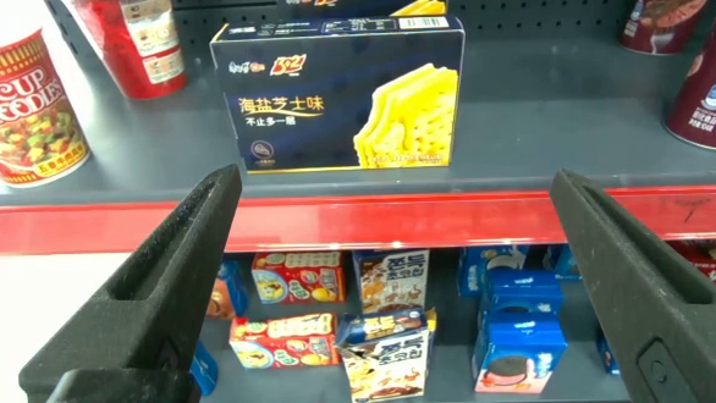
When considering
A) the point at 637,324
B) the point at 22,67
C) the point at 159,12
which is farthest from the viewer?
the point at 159,12

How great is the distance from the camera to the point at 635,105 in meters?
0.369

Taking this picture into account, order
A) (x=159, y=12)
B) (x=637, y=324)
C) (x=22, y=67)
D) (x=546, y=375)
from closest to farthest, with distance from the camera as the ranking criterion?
1. (x=637, y=324)
2. (x=22, y=67)
3. (x=159, y=12)
4. (x=546, y=375)

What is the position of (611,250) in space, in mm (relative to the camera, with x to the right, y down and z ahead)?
(59, 12, 93)

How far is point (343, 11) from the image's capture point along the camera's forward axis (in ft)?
1.238

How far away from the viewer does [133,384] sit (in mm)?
63

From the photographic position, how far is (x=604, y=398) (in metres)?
0.566

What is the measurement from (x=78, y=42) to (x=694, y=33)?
2.505 ft

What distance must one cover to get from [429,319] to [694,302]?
0.434m

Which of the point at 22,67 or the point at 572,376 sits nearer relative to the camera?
the point at 22,67

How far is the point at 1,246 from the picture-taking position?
0.344 m

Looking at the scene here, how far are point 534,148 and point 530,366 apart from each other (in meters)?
0.334

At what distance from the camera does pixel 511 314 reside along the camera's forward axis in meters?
0.525

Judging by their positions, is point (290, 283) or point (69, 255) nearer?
point (69, 255)

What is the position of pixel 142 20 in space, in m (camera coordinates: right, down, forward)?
(-0.205, -0.173, 0.385)

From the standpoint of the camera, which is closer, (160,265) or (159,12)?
(160,265)

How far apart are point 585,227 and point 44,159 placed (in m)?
0.393

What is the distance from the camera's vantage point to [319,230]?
30.9 cm

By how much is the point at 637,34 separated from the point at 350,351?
1.608 feet

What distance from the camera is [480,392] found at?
57.6cm

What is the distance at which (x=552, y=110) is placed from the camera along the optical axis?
36.9 cm

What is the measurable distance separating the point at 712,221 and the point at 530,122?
0.152 meters

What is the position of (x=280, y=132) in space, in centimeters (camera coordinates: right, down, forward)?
(-5.6, -4.9, 29.2)
